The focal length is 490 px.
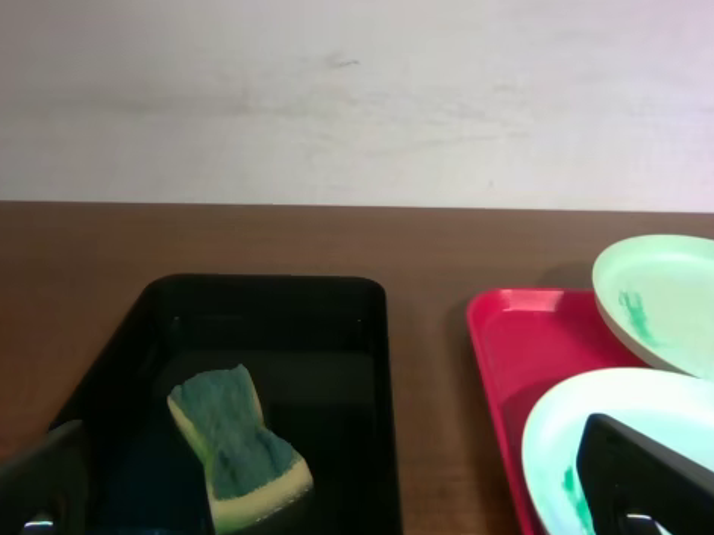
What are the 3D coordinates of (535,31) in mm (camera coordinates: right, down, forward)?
(187, -248, 520)

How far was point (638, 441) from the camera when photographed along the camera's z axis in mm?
81

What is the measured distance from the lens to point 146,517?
0.836ft

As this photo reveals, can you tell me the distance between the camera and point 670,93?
549 mm

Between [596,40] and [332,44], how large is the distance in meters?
0.278

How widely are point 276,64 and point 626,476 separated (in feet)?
1.772

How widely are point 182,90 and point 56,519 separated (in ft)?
1.812

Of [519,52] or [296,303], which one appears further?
[519,52]

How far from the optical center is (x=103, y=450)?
287 mm

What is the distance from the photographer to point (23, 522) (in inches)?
2.83

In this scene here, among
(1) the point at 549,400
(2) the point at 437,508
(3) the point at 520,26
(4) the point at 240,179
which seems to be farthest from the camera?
(4) the point at 240,179

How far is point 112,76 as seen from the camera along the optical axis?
0.546m

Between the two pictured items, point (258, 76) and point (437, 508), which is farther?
point (258, 76)

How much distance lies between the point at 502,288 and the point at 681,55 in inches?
12.98

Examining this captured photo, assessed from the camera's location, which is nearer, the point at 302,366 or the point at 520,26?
the point at 302,366

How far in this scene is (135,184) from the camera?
61.1cm

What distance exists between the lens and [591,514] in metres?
0.094

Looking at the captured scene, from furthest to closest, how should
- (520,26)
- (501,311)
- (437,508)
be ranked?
(520,26), (501,311), (437,508)

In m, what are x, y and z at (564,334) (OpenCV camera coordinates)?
(0.166, 0.053, 0.398)

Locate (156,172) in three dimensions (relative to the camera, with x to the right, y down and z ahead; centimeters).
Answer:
(-24.8, -11.9, 60.2)

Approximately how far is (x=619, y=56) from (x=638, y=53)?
0.020 m

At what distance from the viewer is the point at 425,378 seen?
355 mm

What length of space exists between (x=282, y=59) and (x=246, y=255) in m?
0.219
